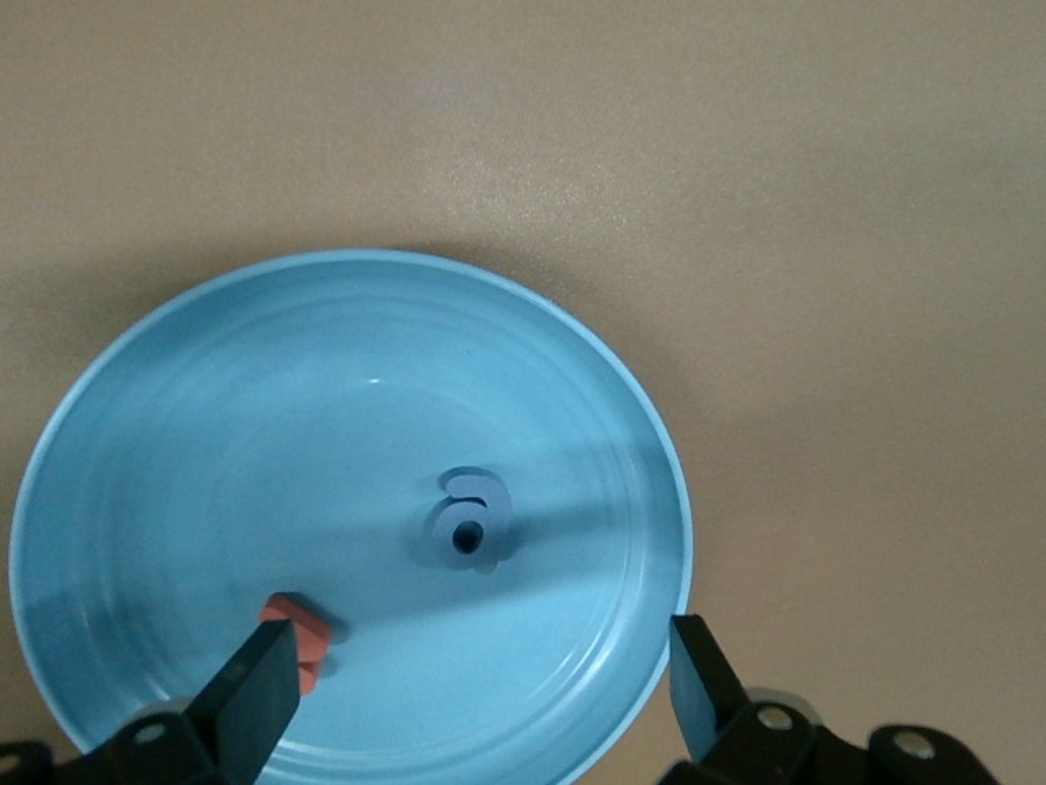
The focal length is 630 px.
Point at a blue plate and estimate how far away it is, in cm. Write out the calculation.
Position in the image: (245, 427)
Edge pixels: (13, 518), (690, 518)
Span in pixels = 690 - 13 = 677 px
True span ≈ 19.2 cm
Depth = focal length × true span / span in pixels = 630 × 19.2 / 677 = 17.9 cm
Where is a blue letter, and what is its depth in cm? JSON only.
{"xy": [473, 524], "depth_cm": 20.7}
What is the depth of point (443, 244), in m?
0.197
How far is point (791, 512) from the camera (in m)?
0.234
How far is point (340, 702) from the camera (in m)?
0.216
